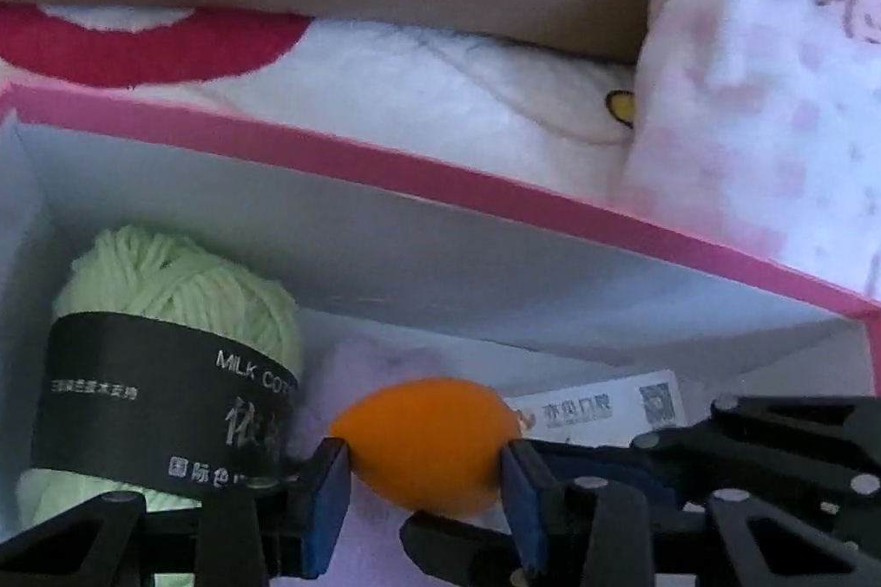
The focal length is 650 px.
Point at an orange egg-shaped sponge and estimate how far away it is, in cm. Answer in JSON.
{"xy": [424, 443], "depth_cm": 15.2}
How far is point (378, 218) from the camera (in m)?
0.171
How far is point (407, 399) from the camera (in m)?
0.158
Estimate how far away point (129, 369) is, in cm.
14.9
